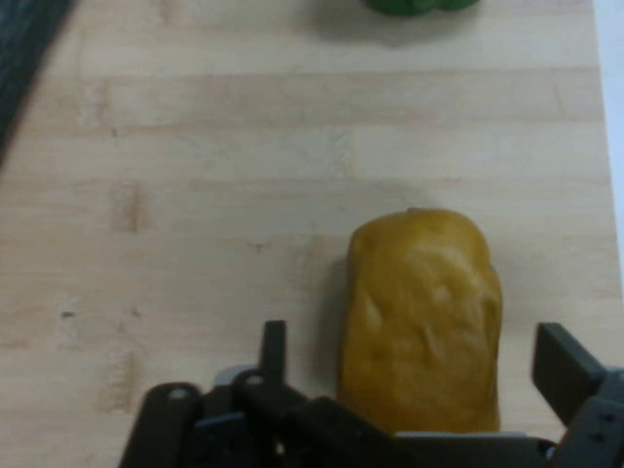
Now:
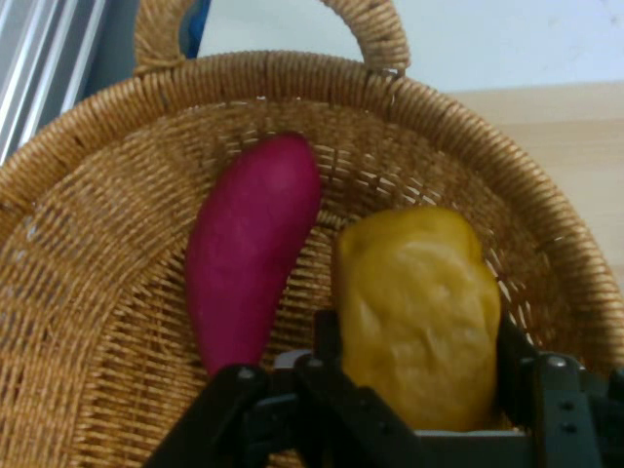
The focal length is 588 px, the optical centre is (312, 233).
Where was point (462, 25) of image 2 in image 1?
out of view
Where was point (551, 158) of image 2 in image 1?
out of view
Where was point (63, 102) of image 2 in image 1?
out of view
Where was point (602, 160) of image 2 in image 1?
out of view
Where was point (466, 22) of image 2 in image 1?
out of view
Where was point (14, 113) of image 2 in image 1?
out of view
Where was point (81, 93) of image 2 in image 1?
out of view
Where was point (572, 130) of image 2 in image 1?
out of view
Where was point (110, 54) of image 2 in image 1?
out of view
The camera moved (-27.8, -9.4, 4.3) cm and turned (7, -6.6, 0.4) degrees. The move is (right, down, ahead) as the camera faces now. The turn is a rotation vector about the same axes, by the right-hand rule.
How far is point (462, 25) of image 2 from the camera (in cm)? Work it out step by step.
In image 1: out of view, so can't triangulate
Estimated depth ≈ 33.4 cm
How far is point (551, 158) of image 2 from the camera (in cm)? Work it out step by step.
In image 1: out of view, so can't triangulate
Estimated depth ≈ 28.5 cm
